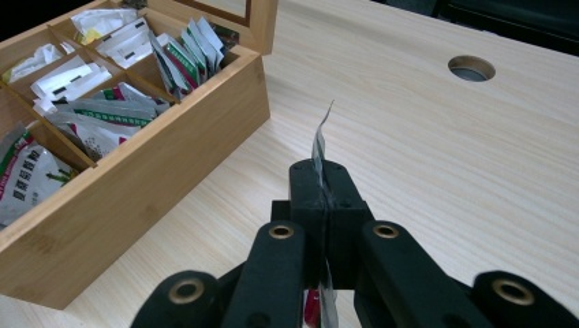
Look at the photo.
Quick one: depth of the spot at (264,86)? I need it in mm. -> 274 mm.
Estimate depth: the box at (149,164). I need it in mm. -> 207 mm.
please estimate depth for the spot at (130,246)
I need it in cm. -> 22.9 cm.
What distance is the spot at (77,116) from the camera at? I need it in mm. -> 212 mm.
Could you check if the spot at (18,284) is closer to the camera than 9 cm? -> No.
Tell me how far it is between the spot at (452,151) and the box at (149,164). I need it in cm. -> 25.5 cm.
